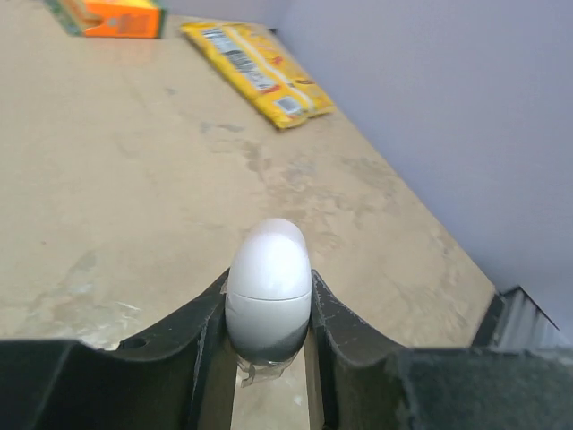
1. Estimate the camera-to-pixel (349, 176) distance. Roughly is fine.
58cm.
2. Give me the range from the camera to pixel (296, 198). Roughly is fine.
48cm.
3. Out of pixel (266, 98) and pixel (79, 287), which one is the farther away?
Pixel (266, 98).
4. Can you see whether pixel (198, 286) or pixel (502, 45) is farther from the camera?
Pixel (502, 45).
